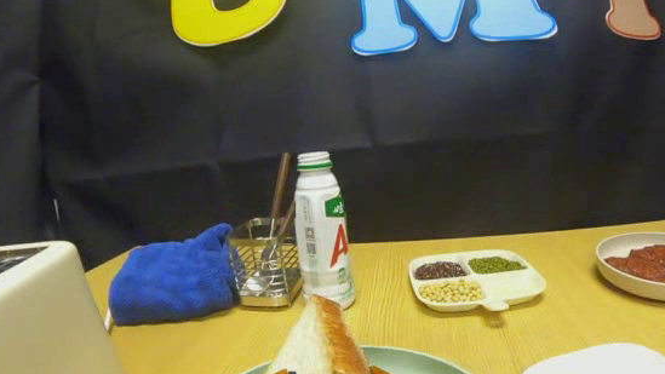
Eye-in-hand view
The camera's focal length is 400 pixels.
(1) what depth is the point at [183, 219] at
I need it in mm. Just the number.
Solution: 835
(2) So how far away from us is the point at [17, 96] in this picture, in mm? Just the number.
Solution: 818
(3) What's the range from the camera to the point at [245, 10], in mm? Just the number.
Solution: 735
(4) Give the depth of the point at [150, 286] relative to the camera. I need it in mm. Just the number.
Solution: 436
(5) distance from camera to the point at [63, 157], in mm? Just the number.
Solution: 906
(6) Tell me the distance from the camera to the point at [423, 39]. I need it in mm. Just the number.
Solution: 636
